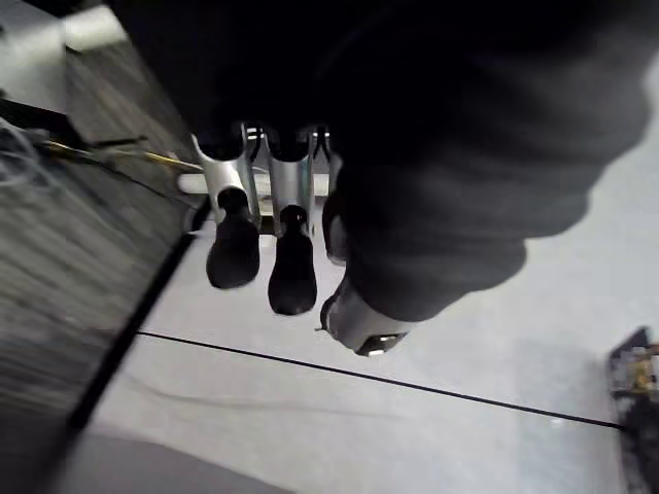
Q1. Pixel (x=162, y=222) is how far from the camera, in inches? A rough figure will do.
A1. 32in

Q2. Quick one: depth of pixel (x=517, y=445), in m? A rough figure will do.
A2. 0.41m

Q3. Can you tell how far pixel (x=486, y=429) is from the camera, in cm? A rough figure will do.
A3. 43cm

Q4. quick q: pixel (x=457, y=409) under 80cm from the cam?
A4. yes

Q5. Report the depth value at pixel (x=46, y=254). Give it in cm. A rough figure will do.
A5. 60cm

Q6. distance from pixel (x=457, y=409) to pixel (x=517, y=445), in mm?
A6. 80mm

